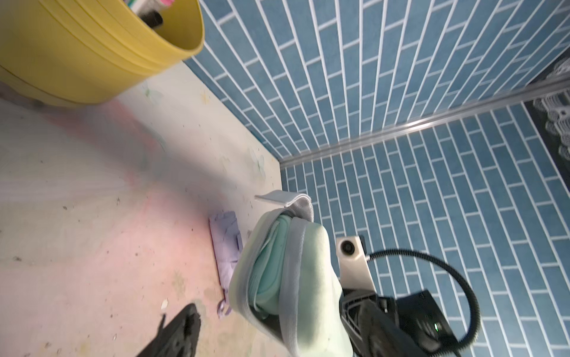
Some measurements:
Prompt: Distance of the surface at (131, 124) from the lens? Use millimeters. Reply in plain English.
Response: The surface at (131, 124) is at a depth of 265 mm.

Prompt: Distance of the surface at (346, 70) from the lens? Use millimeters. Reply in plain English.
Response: The surface at (346, 70) is at a depth of 485 mm.

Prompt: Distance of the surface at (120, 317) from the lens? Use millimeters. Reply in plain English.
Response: The surface at (120, 317) is at a depth of 215 mm.

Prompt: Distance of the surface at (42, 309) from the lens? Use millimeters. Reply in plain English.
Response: The surface at (42, 309) is at a depth of 165 mm.

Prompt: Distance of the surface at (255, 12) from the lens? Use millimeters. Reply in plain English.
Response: The surface at (255, 12) is at a depth of 344 mm.

